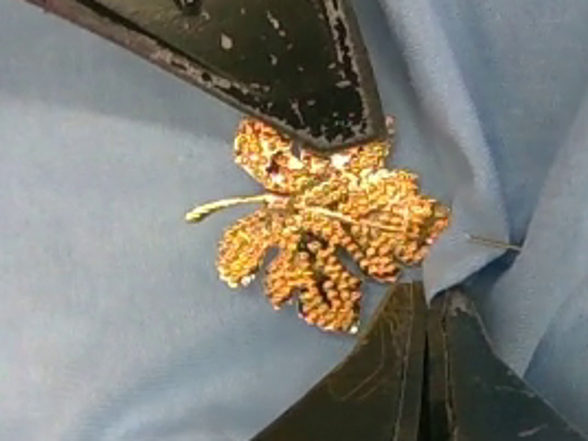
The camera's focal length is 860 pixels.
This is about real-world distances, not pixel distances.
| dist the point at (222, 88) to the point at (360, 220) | 3.2 centimeters |
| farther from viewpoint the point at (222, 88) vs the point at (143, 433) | the point at (143, 433) |
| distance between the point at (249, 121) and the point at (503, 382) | 7.8 centimeters |
